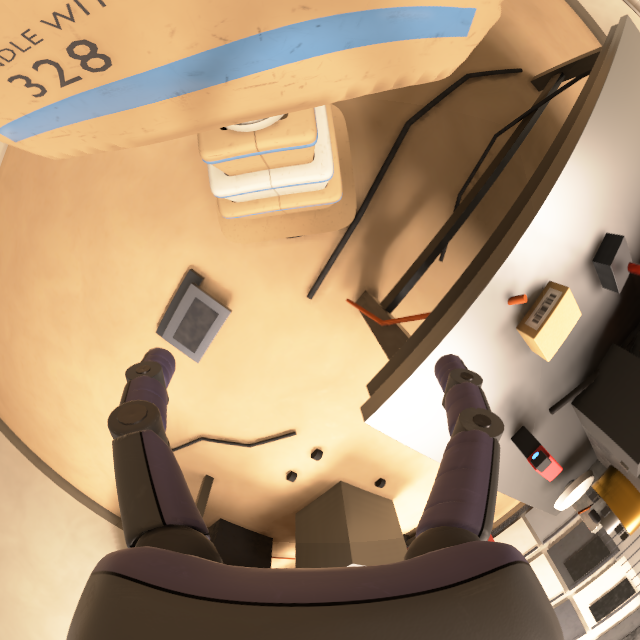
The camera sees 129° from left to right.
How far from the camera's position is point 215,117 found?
0.16 m

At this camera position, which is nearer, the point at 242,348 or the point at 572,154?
the point at 572,154

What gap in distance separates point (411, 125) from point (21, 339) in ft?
9.02

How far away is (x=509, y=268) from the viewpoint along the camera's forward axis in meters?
0.43

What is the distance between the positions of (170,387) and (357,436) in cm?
108.8

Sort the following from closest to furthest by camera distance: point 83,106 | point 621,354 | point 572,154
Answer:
1. point 83,106
2. point 572,154
3. point 621,354

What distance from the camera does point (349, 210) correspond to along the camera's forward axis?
0.96 m

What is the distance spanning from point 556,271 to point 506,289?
0.15 meters

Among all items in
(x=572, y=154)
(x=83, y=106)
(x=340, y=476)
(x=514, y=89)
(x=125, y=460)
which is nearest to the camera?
(x=125, y=460)

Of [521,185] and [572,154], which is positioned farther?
[521,185]

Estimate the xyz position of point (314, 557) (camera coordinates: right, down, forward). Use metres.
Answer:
(-0.033, 1.438, 1.300)

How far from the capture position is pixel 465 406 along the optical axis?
9.2 cm

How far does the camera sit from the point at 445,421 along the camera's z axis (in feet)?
1.76

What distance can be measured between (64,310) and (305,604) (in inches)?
74.84

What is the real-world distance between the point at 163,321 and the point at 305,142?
116.1 cm

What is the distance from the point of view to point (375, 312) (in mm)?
1011

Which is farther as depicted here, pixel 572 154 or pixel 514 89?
pixel 514 89

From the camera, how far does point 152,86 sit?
0.10 meters

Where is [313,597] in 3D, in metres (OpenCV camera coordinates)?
(-0.001, 0.037, 0.025)

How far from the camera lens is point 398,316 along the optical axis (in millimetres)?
1310

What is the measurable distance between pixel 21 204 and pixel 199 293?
1475 mm

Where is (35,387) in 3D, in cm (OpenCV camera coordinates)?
(-217.9, 51.7, 134.9)

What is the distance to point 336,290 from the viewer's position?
4.115 ft
